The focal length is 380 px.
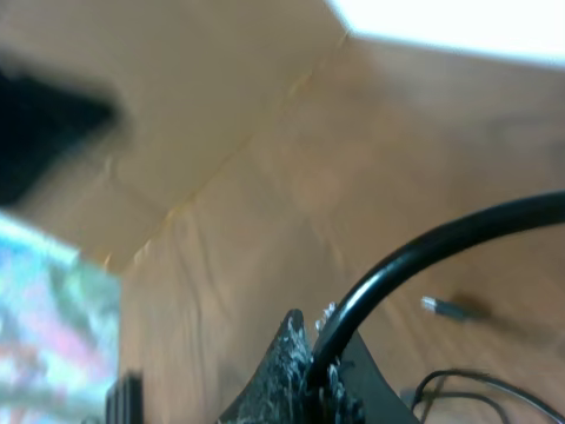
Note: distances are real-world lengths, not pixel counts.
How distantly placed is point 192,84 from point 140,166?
21.3cm

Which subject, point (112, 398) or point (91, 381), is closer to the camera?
point (112, 398)

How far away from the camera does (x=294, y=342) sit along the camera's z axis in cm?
7.6

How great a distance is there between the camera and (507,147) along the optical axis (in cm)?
40.2

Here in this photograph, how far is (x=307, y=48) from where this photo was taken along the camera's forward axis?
33.17 inches

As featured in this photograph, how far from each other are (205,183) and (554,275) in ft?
2.431

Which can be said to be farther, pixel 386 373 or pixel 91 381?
pixel 91 381

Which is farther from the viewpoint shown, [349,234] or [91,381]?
[91,381]

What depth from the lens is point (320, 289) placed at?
18.87 inches

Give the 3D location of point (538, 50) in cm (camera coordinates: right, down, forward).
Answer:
(30.3, -19.2, 42.7)

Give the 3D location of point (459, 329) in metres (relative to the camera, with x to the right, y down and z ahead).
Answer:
(0.161, 0.106, 0.334)

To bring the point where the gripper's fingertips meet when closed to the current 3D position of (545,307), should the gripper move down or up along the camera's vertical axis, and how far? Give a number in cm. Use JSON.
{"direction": "down", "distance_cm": 4.4}

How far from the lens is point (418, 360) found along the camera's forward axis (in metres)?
0.346

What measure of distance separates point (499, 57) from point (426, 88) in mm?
103

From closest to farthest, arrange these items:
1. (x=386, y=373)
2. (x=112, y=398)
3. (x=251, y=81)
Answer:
(x=386, y=373) → (x=112, y=398) → (x=251, y=81)

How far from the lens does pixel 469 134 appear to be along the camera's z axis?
450mm

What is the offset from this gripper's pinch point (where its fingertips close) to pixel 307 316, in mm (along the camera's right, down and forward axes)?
(26, 93, 374)

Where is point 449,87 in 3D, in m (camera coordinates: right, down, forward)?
(0.235, -0.175, 0.520)

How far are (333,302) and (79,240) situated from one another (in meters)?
0.694

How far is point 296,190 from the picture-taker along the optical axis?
0.639 m

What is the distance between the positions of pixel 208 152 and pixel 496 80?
0.610 meters

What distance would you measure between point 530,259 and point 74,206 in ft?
2.831

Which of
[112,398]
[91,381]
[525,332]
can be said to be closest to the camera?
[525,332]

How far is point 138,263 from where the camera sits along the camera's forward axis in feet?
3.003

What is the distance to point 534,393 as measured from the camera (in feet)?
0.891

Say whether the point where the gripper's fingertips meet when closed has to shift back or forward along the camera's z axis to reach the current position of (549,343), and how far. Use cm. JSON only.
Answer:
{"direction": "forward", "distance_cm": 18.7}

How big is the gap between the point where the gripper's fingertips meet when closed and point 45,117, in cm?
13.0
